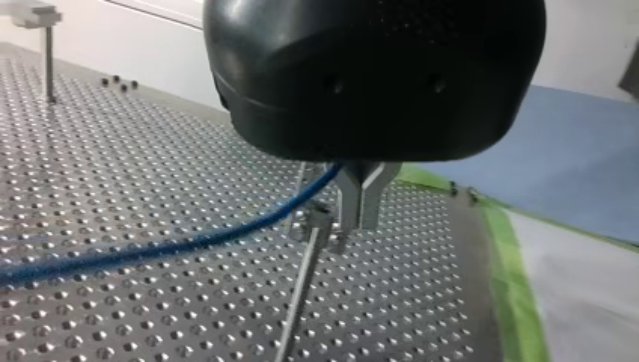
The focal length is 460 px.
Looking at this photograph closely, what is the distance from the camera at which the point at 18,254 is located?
32.0 centimetres

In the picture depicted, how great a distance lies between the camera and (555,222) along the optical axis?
2.202 feet

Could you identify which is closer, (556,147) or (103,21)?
(556,147)

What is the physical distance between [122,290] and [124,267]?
0.02 m

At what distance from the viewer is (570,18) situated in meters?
1.09

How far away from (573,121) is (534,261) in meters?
0.53

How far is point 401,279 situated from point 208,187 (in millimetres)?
219

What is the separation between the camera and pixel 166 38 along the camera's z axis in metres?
1.15

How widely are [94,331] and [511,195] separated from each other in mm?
616

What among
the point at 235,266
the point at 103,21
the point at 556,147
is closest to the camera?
the point at 235,266

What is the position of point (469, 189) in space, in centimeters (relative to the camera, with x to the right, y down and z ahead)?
(21.2, -0.9, 67.0)

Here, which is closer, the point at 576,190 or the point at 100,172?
the point at 100,172

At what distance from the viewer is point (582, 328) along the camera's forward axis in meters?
0.43

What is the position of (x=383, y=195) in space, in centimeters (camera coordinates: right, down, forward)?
(7.4, 0.0, 57.7)

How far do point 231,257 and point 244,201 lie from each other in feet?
0.33

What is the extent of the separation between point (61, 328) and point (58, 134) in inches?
11.45

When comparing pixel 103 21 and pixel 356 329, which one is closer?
pixel 356 329

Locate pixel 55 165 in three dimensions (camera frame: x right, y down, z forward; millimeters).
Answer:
(-256, -29, 437)

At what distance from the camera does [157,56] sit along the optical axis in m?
1.17

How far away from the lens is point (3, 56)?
66.1cm

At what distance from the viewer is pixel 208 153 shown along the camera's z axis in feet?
1.82

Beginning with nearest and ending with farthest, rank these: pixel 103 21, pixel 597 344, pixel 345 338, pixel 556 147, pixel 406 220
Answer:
pixel 345 338
pixel 597 344
pixel 406 220
pixel 556 147
pixel 103 21

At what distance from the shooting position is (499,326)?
392 millimetres
